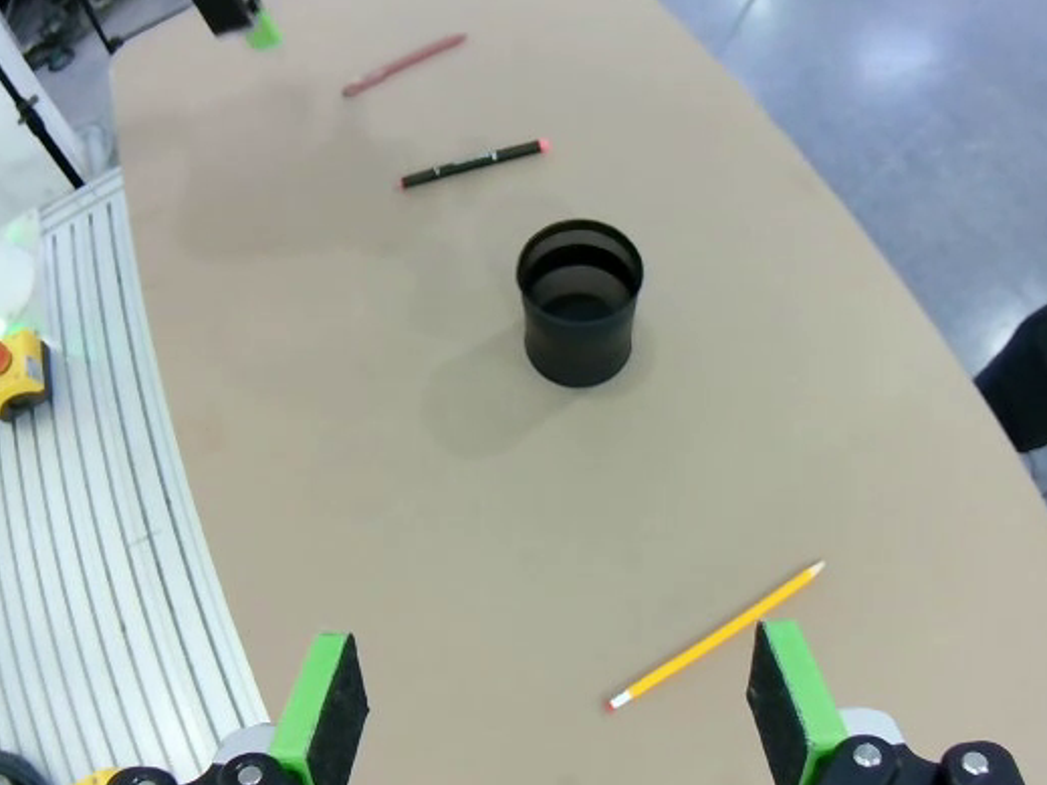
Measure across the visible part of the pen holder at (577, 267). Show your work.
True span ≈ 11.9 cm
Edge pixels: (579, 220), (579, 386)
Span in pixels = 386 - 220 = 166 px
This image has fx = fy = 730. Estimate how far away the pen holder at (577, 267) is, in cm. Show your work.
Depth = focal length × true span / span in pixels = 730 × 11.9 / 166 = 52.3 cm
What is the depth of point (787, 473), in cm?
51.7
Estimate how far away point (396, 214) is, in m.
0.606
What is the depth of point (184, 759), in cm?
57.6
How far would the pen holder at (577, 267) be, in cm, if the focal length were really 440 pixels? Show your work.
Depth = focal length × true span / span in pixels = 440 × 11.9 / 166 = 31.5 cm
